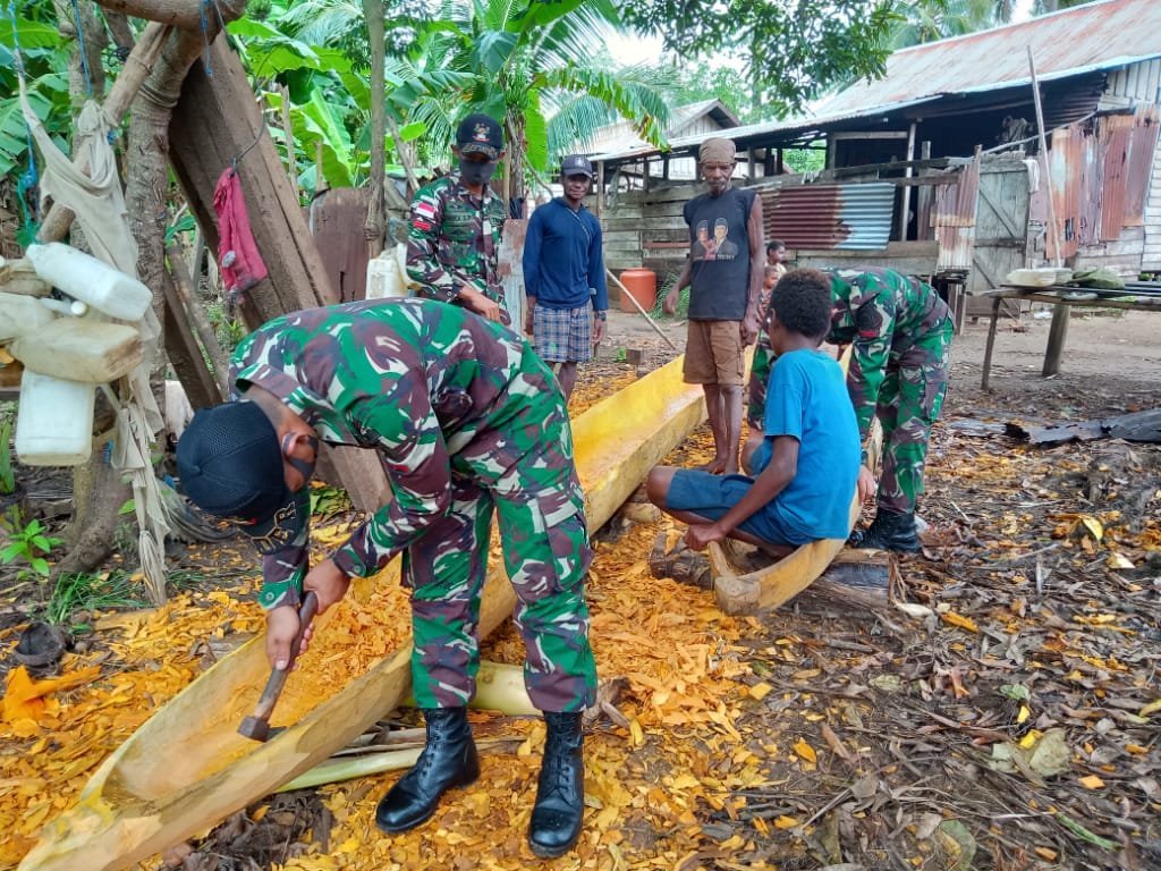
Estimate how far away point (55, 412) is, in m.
2.439
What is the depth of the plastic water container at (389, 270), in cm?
464.8
